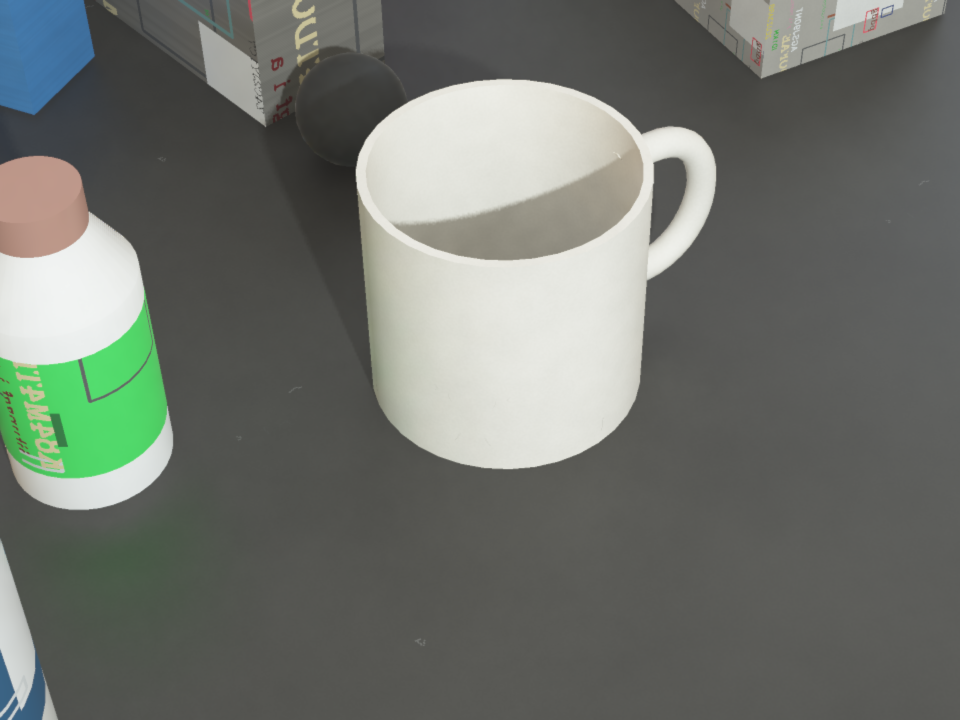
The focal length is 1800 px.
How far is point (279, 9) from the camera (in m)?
0.681
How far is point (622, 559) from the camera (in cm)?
55.5
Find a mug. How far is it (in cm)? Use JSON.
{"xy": [523, 322], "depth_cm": 53.6}
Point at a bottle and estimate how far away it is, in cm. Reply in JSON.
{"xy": [74, 346], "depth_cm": 52.4}
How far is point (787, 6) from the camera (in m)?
0.709
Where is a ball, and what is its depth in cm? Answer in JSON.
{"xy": [345, 104], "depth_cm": 66.2}
